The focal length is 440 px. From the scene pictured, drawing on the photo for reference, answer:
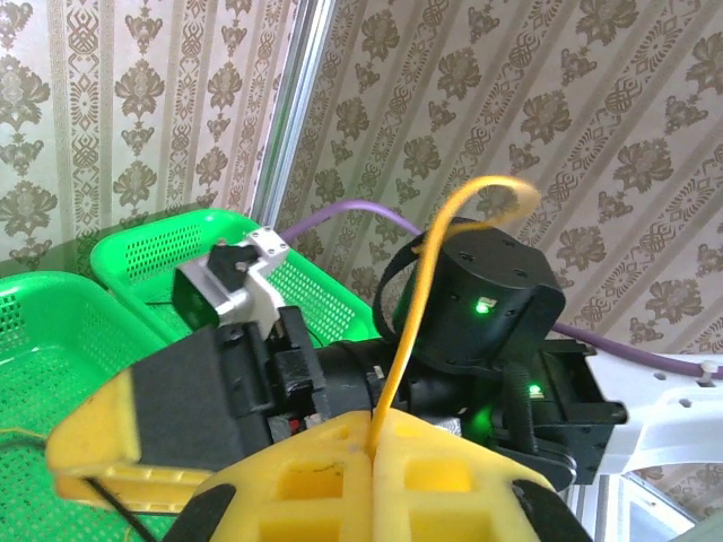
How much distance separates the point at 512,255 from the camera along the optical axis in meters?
0.21

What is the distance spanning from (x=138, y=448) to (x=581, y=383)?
219mm

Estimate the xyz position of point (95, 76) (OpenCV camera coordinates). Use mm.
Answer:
(-302, -218, 486)

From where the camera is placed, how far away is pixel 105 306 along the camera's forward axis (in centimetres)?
51.5

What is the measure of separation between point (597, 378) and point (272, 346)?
0.586ft

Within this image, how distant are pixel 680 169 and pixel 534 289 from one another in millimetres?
498

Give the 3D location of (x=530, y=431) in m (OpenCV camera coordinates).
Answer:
(0.080, 0.078, 0.213)

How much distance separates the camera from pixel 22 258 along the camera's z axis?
0.53 metres

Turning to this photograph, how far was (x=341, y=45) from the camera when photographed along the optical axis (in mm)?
711

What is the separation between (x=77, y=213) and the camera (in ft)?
1.85

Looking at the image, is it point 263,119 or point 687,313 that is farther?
point 263,119

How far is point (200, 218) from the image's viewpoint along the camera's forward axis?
28.14 inches

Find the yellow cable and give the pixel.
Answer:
(417, 308)

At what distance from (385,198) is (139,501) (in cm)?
64.7

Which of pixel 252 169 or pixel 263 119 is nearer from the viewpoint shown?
pixel 263 119

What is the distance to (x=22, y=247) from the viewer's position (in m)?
0.53

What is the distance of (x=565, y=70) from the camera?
0.57m

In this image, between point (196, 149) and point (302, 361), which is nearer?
point (302, 361)
